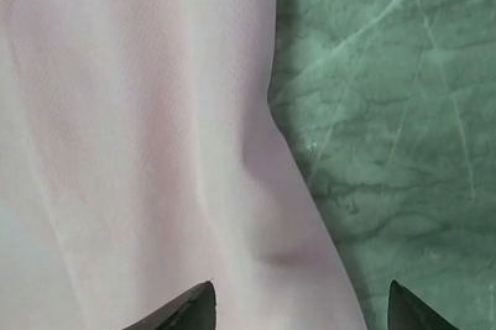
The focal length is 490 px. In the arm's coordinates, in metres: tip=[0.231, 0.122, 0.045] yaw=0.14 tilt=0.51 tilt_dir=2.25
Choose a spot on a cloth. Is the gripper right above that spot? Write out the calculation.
Cloth: at (104, 167)
Where the gripper would land: (328, 248)
Error right in the image ≈ -0.089 m
Error up in the image ≈ 0.025 m
Image right, in the arm's axes = (cos(yaw), sin(yaw)) = (cos(0.14), sin(0.14)) = (0.990, 0.140)
Image up, in the arm's axes = (-sin(yaw), cos(yaw)) = (-0.140, 0.990)
Move = error right × image right + error up × image up = -0.089 × (0.990, 0.140) + 0.025 × (-0.140, 0.990) = (-0.092, 0.012) m
Goal = tip + move = (0.231, 0.122) + (-0.092, 0.012) = (0.139, 0.134) m
Distance to move = √((-0.092)² + 0.012²) = 0.093 m
Lined up (within 0.02 m)? 0.093 ≥ 0.02, so no
